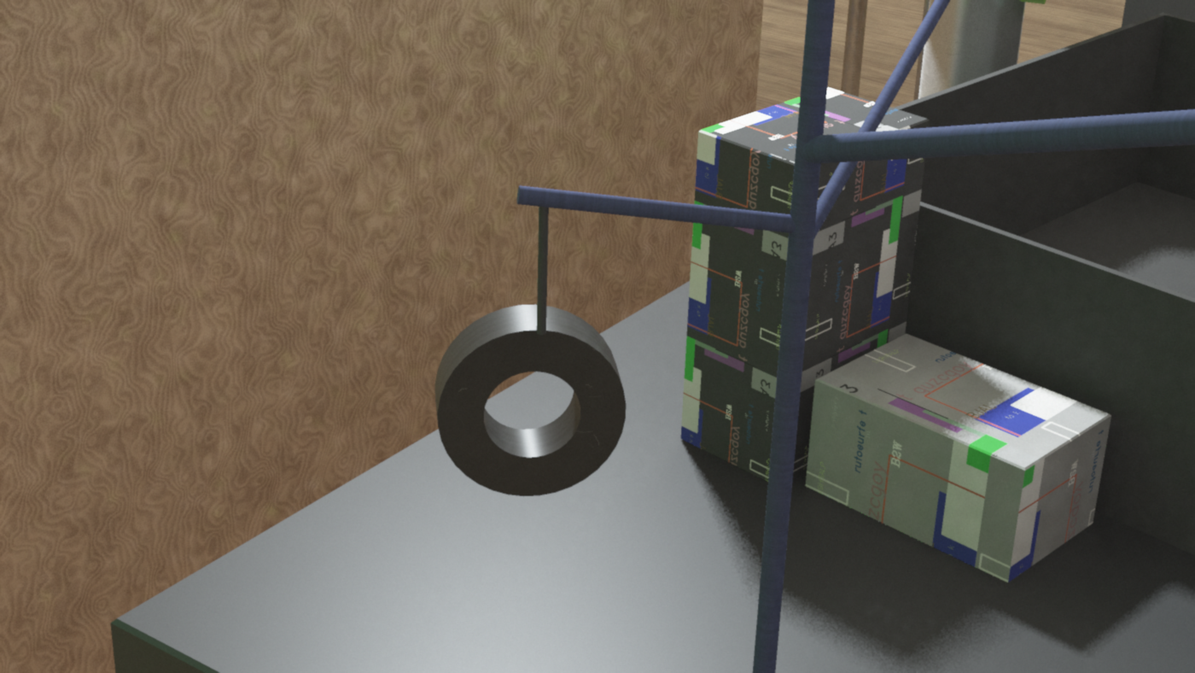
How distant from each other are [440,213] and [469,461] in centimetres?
69.0

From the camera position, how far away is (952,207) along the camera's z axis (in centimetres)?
110.9

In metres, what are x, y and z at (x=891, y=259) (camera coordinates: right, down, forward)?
(0.143, -0.038, 0.904)

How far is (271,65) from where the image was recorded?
3.649 feet

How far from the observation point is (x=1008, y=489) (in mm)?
811

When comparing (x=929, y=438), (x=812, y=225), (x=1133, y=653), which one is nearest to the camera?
(x=812, y=225)

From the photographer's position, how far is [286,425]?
1.219m

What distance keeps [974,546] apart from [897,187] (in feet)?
0.574

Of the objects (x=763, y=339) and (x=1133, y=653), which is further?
(x=763, y=339)

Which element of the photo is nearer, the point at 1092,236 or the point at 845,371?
the point at 845,371

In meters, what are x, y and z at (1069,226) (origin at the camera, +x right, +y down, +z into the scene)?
(0.303, -0.070, 1.195)

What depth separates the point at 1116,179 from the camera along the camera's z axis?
1.249 metres

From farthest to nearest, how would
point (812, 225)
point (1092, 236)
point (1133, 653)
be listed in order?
point (1092, 236), point (1133, 653), point (812, 225)

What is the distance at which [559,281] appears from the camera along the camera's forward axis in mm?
1441

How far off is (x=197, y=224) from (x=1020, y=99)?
49.8 centimetres

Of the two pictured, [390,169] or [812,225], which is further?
[390,169]

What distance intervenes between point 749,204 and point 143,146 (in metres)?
0.380

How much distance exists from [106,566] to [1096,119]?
2.587 ft

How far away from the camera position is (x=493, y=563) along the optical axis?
0.830 metres

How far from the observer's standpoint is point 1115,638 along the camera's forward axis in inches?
31.20

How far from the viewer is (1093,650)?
0.784 meters

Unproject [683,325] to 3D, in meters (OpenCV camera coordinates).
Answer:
(0.049, -0.006, 1.054)

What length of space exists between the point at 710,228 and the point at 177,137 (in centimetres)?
35.6
